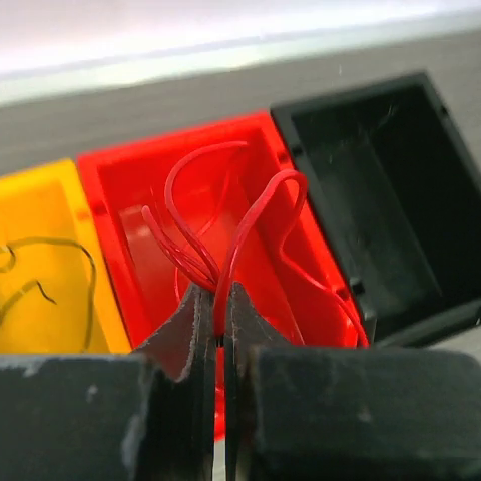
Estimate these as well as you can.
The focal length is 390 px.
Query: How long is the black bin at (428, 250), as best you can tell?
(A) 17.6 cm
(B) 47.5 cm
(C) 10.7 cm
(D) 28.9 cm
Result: A
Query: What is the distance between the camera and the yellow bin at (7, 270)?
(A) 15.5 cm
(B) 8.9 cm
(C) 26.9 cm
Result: C
